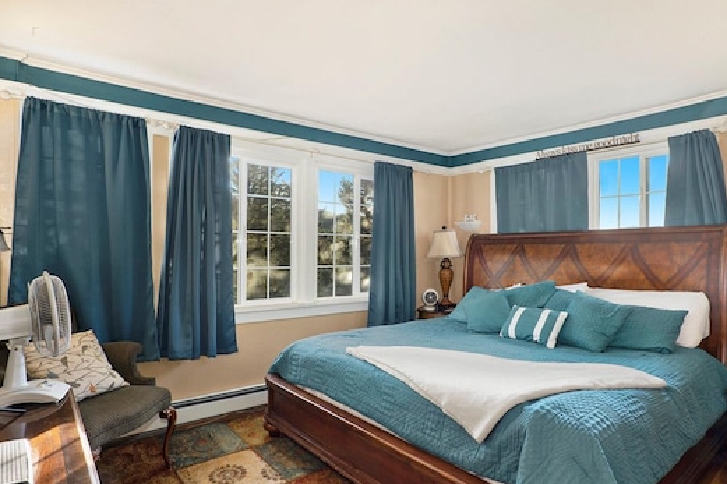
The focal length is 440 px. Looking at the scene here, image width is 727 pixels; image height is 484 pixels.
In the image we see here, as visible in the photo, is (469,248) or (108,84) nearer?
(108,84)

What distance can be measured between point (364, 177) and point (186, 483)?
10.1ft

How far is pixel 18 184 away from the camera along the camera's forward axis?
277 cm

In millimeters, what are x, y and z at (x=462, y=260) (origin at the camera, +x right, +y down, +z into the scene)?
(1142, 210, 5073)

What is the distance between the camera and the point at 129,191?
3.14 m

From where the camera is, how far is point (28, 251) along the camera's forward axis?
2.78 meters

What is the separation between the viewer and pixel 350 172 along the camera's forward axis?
14.7ft

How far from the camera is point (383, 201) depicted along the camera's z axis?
14.8 ft

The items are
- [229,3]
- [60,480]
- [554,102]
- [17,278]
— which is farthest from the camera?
[554,102]

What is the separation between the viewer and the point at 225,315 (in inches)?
140

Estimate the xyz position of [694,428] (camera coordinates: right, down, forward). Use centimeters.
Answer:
(165, 93, 216)

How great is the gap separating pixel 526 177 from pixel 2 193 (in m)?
4.15

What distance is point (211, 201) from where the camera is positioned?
3476mm

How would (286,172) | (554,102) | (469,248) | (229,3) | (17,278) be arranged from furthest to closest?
(469,248), (286,172), (554,102), (17,278), (229,3)

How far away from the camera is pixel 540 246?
4.17m

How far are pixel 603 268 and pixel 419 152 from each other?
225 centimetres

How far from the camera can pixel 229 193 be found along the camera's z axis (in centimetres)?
357

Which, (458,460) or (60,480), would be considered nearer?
(60,480)

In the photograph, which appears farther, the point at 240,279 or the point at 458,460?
the point at 240,279

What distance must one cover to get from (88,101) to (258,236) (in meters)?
1.55

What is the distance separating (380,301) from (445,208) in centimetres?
151

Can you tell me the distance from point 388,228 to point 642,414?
2995mm

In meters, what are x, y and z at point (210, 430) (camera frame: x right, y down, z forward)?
(-1.12, 1.38, 3.26)
